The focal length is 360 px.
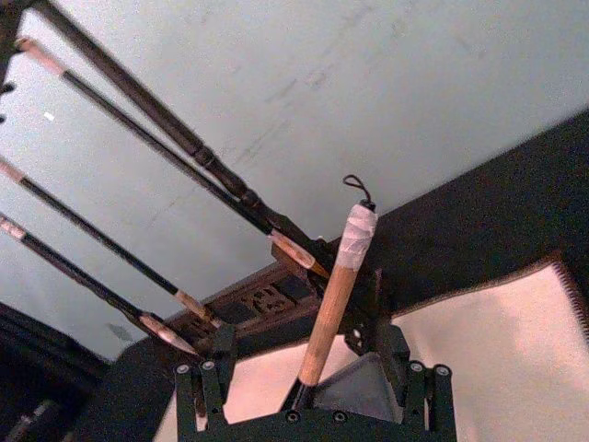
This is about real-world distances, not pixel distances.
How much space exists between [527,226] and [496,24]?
159 millimetres

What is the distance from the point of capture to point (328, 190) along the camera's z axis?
42.6cm

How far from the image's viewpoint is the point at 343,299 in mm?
193

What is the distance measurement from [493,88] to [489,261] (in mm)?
152

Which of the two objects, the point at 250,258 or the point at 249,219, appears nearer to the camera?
the point at 249,219

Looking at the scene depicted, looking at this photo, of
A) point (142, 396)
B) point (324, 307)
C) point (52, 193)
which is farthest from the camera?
point (142, 396)

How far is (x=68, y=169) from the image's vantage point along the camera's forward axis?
0.512 metres

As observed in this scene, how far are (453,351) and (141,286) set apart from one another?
1.943ft

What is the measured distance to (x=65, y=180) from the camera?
527mm

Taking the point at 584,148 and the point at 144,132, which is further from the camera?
the point at 584,148

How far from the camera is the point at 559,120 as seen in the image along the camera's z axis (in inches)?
12.37

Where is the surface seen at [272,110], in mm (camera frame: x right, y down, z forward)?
(-20, -115, 375)

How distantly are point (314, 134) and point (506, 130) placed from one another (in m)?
0.182

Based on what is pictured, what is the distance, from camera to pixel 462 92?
31.9 centimetres

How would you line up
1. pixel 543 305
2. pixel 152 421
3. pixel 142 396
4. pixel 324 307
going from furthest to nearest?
pixel 142 396 → pixel 152 421 → pixel 543 305 → pixel 324 307

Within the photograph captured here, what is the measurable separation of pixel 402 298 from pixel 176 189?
32.5cm

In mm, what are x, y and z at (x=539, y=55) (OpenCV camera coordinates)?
(198, -132, 287)

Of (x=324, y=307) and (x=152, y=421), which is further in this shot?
(x=152, y=421)

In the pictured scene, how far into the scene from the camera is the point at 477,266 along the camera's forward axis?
0.277m

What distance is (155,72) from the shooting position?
0.377 metres

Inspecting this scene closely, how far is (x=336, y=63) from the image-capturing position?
12.92 inches

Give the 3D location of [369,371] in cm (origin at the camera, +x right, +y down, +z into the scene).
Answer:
(4.8, 9.3, 22.4)

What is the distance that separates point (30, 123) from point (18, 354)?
2.240 ft
